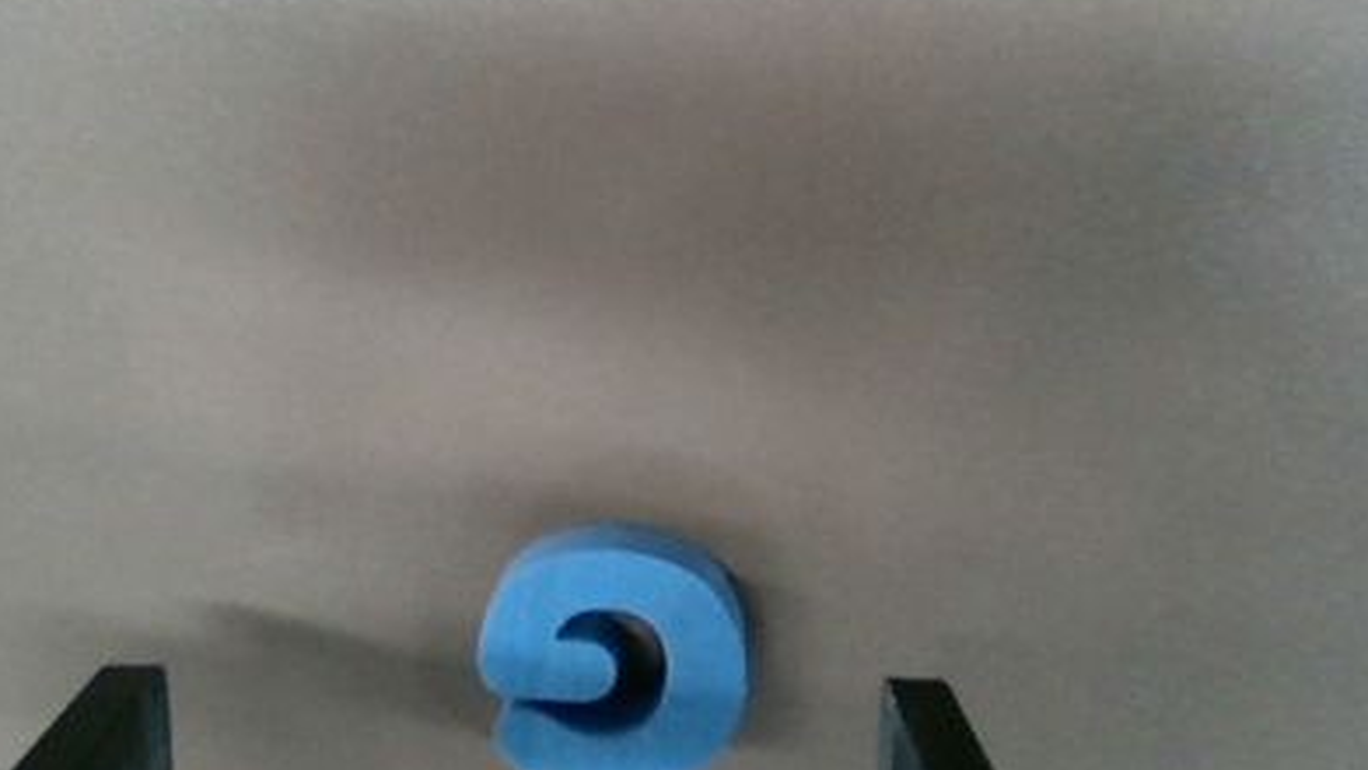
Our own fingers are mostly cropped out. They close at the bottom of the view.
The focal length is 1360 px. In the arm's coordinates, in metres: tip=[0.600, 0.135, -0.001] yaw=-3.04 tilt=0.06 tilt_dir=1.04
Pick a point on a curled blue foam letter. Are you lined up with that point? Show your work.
Curled blue foam letter: at (610, 649)
Going straight down, the gripper lands at: (524, 755)
Gap right in the picture ≈ 0.010 m
Gap up in the picture ≈ 0.014 m
Picture right, in the arm's axes = (cos(yaw), sin(yaw)) = (cos(-3.04), sin(-3.04)) = (-0.995, -0.101)
Picture up, in the arm's axes = (-sin(yaw), cos(yaw)) = (0.101, -0.995)
Move = gap right × picture right + gap up × picture up = 0.010 × (-0.995, -0.101) + 0.014 × (0.101, -0.995) = (-0.009, -0.015) m
Target = tip + move = (0.600, 0.135) + (-0.009, -0.015) = (0.591, 0.120) m
Length of the move = √((-0.009)² + (-0.015)²) = 0.017 m
Lined up (within 0.02 m)? 0.017 < 0.02, so yes
